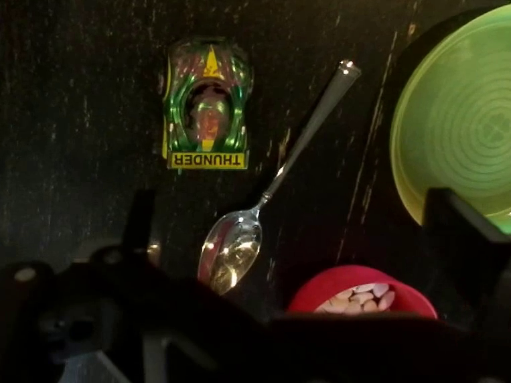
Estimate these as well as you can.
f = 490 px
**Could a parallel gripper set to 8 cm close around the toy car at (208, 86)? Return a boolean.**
true

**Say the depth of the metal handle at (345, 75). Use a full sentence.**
The distance between the lens and the metal handle at (345, 75) is 34.8 cm.

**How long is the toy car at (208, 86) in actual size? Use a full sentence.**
The true length of the toy car at (208, 86), not its pixel size, is 8.2 cm.

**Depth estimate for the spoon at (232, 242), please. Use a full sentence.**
From the lens, the spoon at (232, 242) is about 35.8 cm away.

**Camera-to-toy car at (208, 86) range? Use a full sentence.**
In this image, the depth of the toy car at (208, 86) is roughly 29.4 cm.

